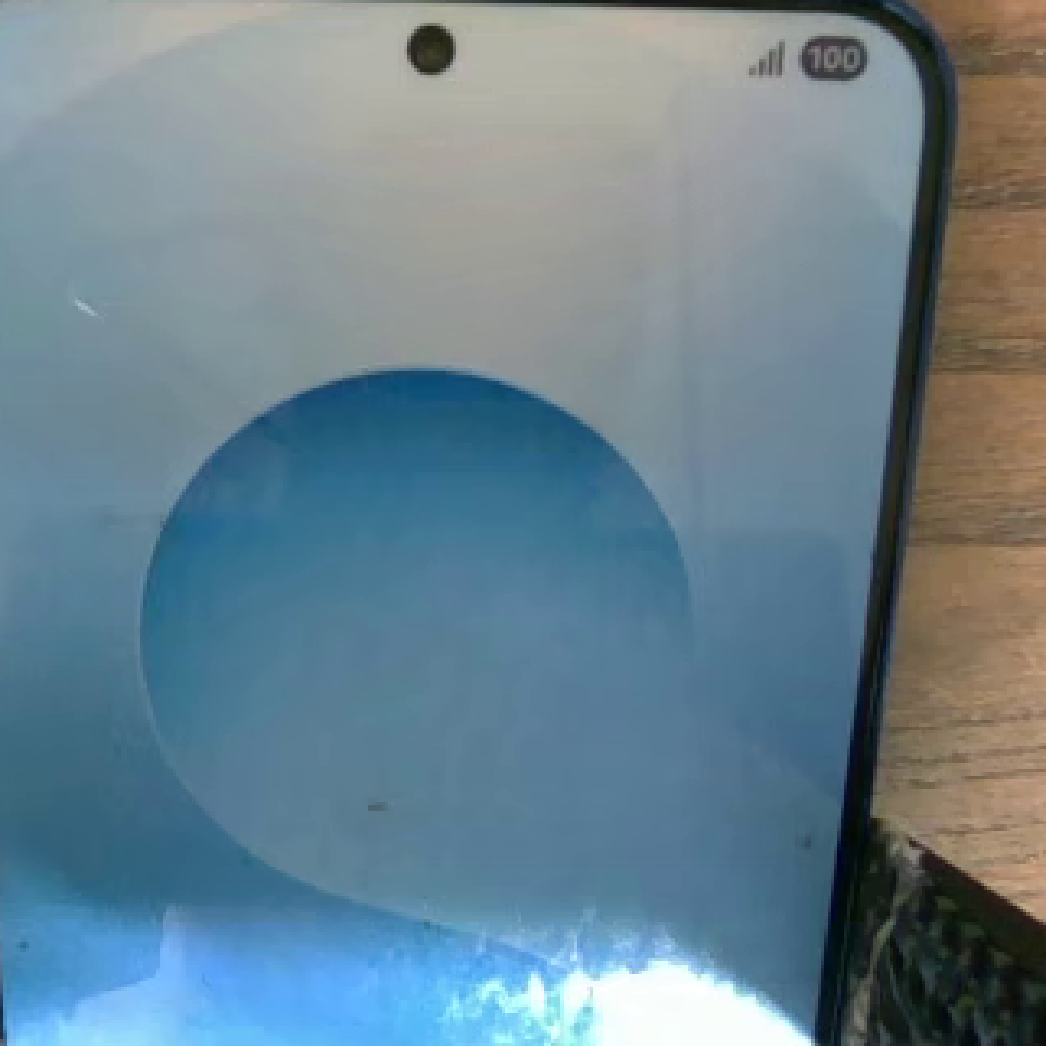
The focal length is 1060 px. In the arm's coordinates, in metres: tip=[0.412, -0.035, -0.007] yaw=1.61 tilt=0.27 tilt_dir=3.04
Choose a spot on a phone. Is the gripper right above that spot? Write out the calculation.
Phone: pixel (431, 255)
Spot straight below the gripper: (417, 894)
Error right in the picture ≈ 0.000 m
Error up in the picture ≈ 0.055 m
Picture right, in the arm's axes = (cos(yaw), sin(yaw)) = (cos(1.61), sin(1.61)) = (-0.039, 0.999)
Picture up, in the arm's axes = (-sin(yaw), cos(yaw)) = (-0.999, -0.039)
Move = error right * picture right + error up * picture up = 0.000 * (-0.039, 0.999) + 0.055 * (-0.999, -0.039) = (-0.055, -0.002) m
Target = tip + move = (0.412, -0.035) + (-0.055, -0.002) = (0.357, -0.037) m
Length of the move = sqrt((-0.055)^2 + (-0.002)^2) = 0.055 m
Lined up (within 0.02 m)? 0.055 >= 0.02, so no
